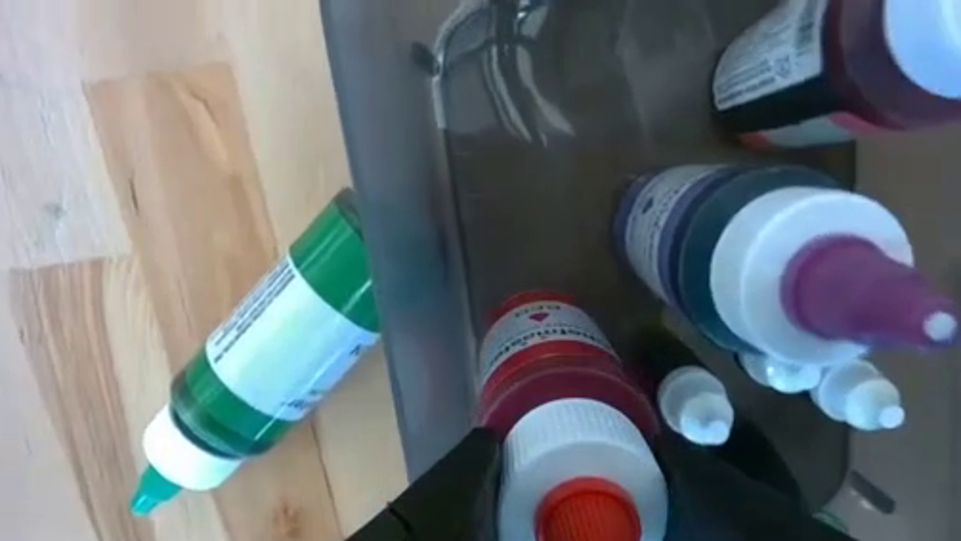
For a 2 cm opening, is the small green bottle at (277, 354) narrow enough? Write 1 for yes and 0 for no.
0

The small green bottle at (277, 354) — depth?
I'd say 165 mm.

